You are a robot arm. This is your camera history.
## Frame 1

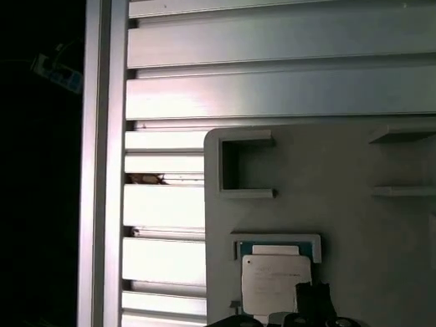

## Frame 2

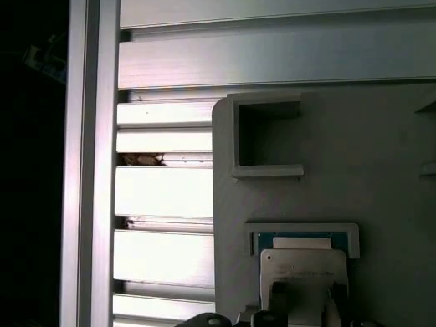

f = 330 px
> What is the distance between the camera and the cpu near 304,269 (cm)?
15.7 centimeters
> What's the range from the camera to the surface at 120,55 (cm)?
21.1 centimeters
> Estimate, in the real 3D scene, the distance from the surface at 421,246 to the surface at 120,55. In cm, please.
20.1 centimeters
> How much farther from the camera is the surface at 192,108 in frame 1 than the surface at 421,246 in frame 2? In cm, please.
7.7 centimeters
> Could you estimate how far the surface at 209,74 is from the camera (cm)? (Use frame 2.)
19.7 centimeters
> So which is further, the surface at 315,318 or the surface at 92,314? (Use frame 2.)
The surface at 92,314
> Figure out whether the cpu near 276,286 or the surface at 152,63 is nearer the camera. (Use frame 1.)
The cpu near 276,286
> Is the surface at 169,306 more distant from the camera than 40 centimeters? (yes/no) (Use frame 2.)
No
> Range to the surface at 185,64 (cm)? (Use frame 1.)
23.9 centimeters
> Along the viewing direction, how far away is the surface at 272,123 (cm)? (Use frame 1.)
22.4 centimeters
